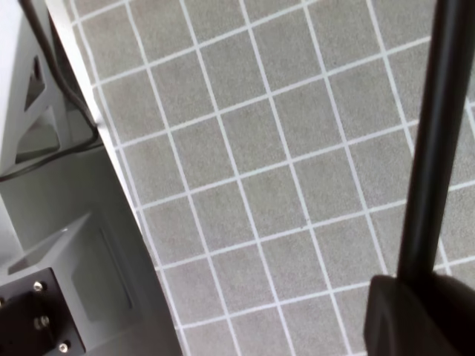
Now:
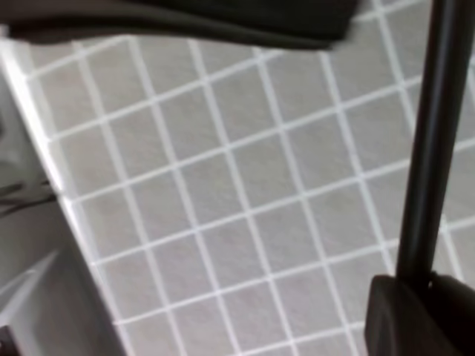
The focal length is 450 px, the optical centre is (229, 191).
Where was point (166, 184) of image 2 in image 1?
[210, 132]
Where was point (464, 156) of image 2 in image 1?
out of view
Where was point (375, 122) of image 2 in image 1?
[420, 67]
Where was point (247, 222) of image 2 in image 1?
[288, 169]
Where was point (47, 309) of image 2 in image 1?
[84, 263]
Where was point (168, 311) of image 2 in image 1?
[207, 256]
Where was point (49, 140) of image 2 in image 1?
[94, 86]
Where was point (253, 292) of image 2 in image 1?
[292, 239]
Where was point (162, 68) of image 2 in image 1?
[207, 14]
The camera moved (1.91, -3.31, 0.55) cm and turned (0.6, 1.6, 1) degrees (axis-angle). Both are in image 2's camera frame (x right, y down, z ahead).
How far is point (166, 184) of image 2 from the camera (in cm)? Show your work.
Match in image 1: (210, 132)
Lens distortion: small
With the camera's turn undone = (210, 132) rotated by (-0.6, -1.6, -1) degrees = (196, 137)
Disparity in y = 137 − 184 = -47 px
Pixels from centre = 137 − 191 = -54 px
Depth = (focal length × move down − pixels from centre × move ahead) ÷ disparity = (450 × (-3.31) − (-54) × 0.55) ÷ (-47) = (-1489.5 − (-29.7)) ÷ (-47) = -1459.8 ÷ (-47) = 31.1 cm
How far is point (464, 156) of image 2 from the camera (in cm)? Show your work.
Match in image 1: out of view, so can't triangulate
Depth by eye ≈ 27.7 cm
